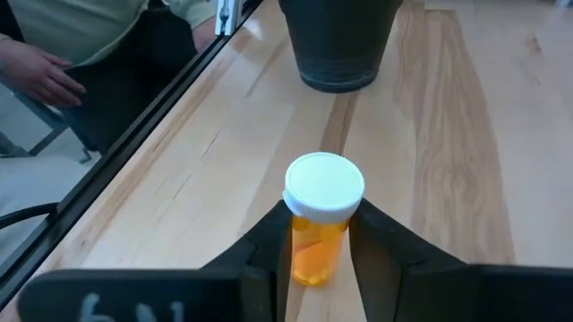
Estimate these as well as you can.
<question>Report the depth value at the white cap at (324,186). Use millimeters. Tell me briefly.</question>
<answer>Estimated at 99 millimetres.</answer>
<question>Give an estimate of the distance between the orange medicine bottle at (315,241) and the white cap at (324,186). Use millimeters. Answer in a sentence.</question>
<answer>It comes to 24 millimetres.</answer>
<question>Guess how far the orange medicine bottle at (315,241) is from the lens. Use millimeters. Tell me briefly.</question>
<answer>Estimated at 109 millimetres.</answer>
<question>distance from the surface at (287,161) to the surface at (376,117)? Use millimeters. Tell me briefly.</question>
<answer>roughly 72 millimetres</answer>
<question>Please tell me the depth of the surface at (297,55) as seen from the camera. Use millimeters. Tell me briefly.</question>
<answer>223 millimetres or so.</answer>
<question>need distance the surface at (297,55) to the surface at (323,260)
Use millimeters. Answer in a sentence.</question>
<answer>I'd say 161 millimetres.</answer>
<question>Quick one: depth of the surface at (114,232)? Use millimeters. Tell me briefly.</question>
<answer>Maybe 167 millimetres.</answer>
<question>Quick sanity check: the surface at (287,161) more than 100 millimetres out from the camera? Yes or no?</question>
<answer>yes</answer>
